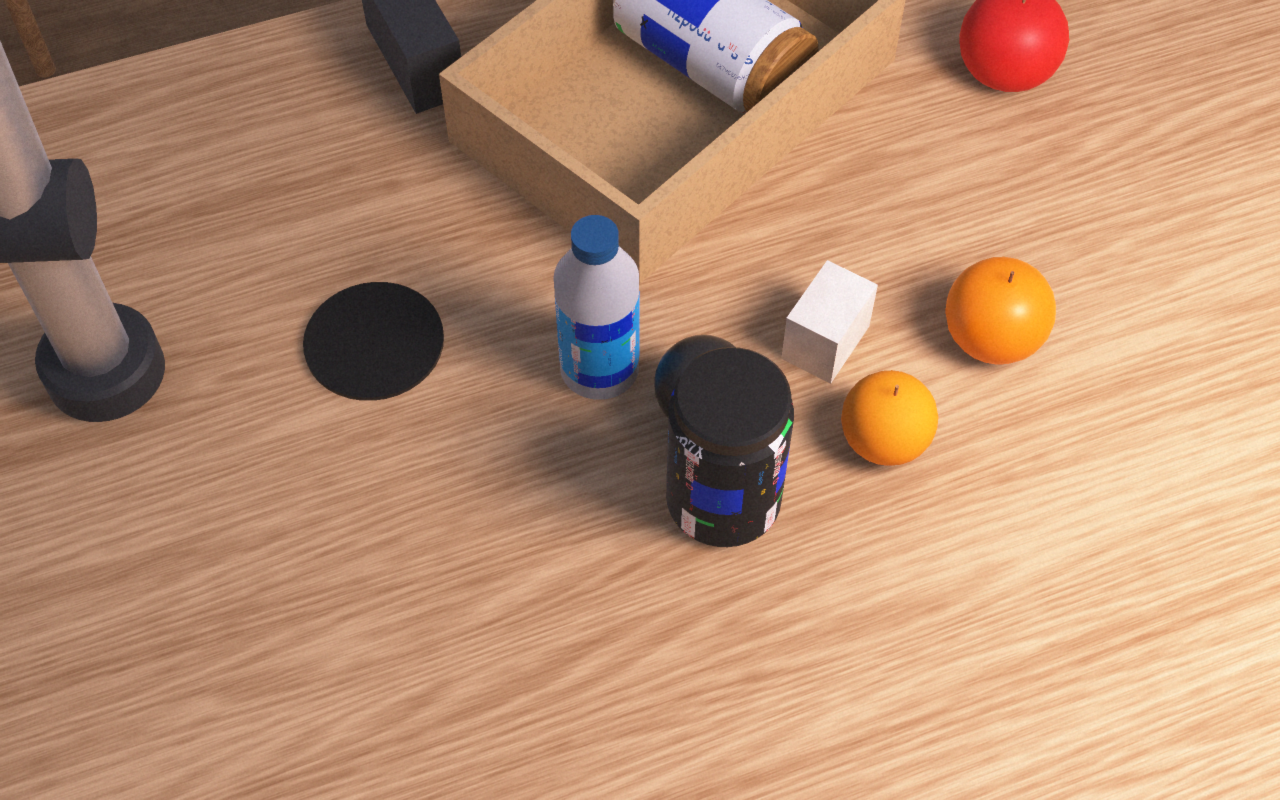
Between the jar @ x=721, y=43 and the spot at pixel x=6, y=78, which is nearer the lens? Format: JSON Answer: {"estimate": "spot at pixel x=6, y=78"}
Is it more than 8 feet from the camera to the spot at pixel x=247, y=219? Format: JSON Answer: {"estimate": false}
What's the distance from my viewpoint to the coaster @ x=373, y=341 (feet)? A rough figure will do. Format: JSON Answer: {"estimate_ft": 4}
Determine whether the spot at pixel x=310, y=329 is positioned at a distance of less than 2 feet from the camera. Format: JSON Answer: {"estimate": false}
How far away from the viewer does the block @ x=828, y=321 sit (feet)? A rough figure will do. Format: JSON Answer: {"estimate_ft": 4}
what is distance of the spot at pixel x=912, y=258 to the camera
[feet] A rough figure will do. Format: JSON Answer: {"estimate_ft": 4}
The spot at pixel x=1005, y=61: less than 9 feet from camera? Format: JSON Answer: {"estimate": true}
